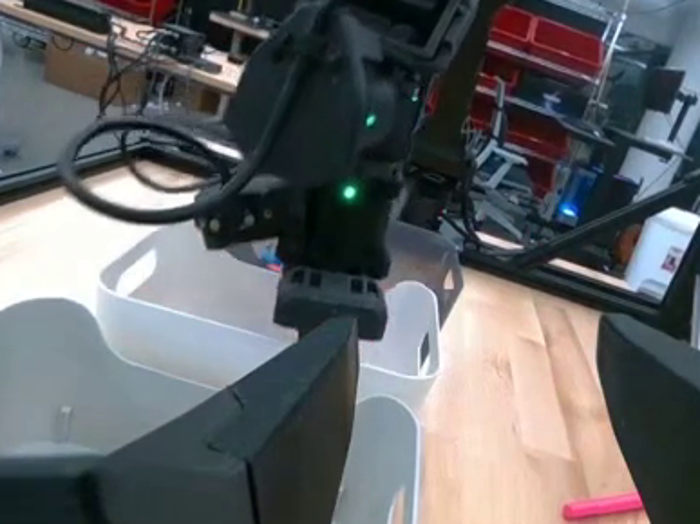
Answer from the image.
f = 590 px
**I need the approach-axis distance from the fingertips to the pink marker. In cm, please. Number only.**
19.9

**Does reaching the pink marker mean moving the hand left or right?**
right

